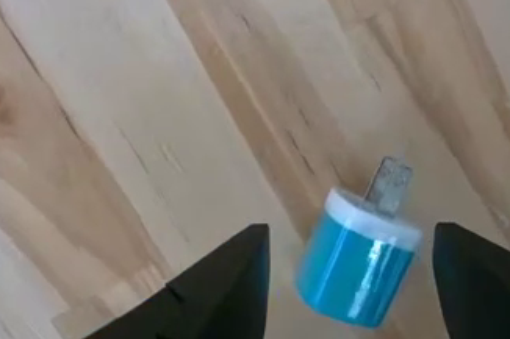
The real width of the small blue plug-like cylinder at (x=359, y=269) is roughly 0.03m.
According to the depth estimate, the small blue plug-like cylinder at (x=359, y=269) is 0.15m from the camera.
